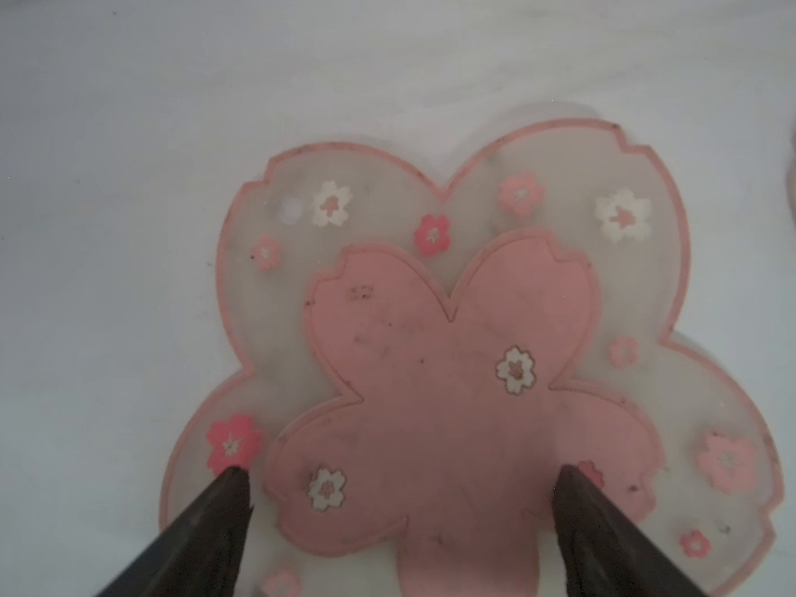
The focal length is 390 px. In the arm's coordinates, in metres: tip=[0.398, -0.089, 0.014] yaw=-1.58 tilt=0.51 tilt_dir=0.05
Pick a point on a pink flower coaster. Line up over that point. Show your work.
Pink flower coaster: at (450, 332)
Going straight down, the gripper lands at: (398, 481)
Error right in the image ≈ 0.015 m
Error up in the image ≈ 0.036 m
Image right, in the arm's axes = (cos(yaw), sin(yaw)) = (cos(-1.58), sin(-1.58)) = (-0.009, -1.000)
Image up, in the arm's axes = (-sin(yaw), cos(yaw)) = (1.000, -0.009)
Move = error right * image right + error up * image up = 0.015 * (-0.009, -1.000) + 0.036 * (1.000, -0.009) = (0.036, -0.015) m
New position = tip + move = (0.398, -0.089) + (0.036, -0.015) = (0.434, -0.104) m
Distance to move = sqrt(0.036^2 + (-0.015)^2) = 0.039 m
Lined up to begin with (within 0.02 m)? 0.039 >= 0.02, so no
